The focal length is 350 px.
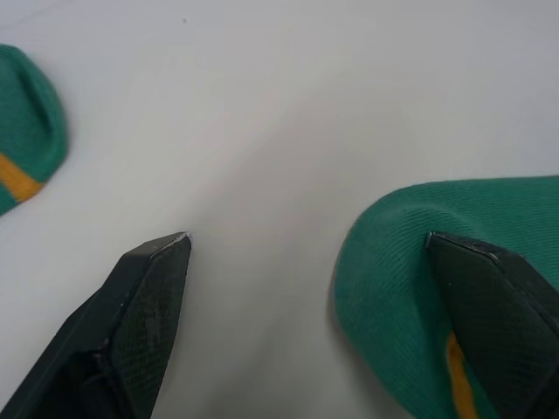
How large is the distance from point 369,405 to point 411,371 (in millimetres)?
21

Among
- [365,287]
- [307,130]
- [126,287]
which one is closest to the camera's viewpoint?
[126,287]

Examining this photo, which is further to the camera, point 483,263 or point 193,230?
point 193,230

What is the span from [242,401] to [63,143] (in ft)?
0.38

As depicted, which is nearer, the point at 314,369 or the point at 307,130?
the point at 314,369

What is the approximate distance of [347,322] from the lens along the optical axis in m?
0.10

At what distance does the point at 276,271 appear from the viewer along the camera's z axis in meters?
0.11

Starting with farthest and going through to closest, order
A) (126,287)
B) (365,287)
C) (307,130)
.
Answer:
(307,130)
(365,287)
(126,287)

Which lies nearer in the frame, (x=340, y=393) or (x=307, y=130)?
(x=340, y=393)

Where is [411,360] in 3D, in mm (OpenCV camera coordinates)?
(33, 38, 85)

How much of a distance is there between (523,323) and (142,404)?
0.07 metres

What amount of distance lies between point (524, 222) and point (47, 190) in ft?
0.55

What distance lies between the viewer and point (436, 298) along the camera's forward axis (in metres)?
0.09

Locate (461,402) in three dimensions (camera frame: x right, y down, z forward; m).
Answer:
(0.043, 0.046, 0.080)

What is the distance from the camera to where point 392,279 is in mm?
92

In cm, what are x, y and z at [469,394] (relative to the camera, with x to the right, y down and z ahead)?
(4.4, 4.3, 8.0)

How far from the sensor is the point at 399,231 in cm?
9.9

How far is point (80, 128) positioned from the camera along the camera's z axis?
0.14m

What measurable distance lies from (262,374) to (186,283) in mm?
36

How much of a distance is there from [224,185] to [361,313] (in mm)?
67

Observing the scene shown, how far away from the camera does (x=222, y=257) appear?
11.5 cm

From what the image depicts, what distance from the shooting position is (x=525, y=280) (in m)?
0.07

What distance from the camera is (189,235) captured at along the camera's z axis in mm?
118
